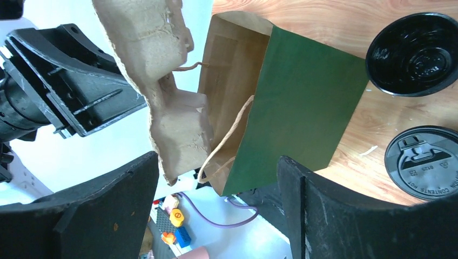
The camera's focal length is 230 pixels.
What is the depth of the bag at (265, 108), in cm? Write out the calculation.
Actual size ≈ 20.6 cm
Opposite edges: (230, 194), (296, 34)
Apparent size = √((296 − 230)² + (194 − 34)²) = 173 px
Distance = focal length × actual size / apparent size = 230 × 20.6 / 173 = 27.4 cm
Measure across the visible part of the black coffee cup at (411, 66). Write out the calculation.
Actual size ≈ 8.8 cm
Opposite edges: (411, 14), (411, 96)
Apparent size = 96 − 14 = 82 px
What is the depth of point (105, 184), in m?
0.090
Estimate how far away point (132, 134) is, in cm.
79.1
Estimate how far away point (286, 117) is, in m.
0.296
